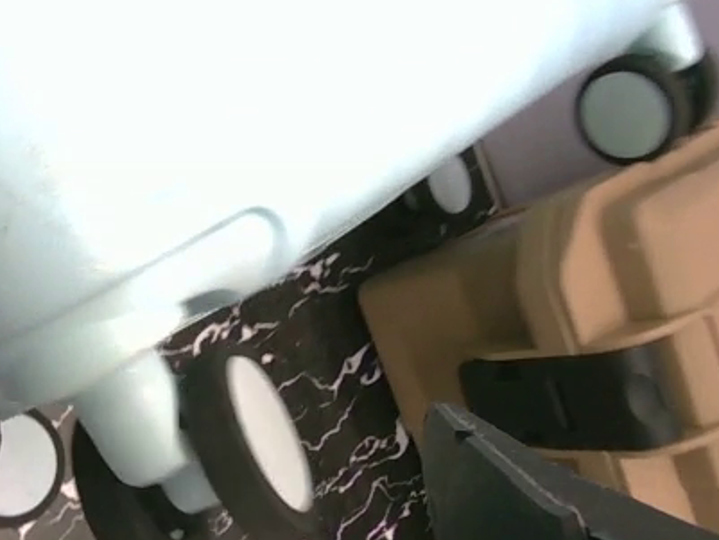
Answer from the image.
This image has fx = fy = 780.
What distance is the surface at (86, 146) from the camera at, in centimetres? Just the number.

15.7

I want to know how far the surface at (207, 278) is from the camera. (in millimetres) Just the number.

180

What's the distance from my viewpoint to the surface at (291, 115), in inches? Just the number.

7.8

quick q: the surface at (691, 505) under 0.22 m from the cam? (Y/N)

N

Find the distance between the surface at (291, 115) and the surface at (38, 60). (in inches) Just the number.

2.6

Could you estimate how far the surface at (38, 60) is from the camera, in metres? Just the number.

0.153

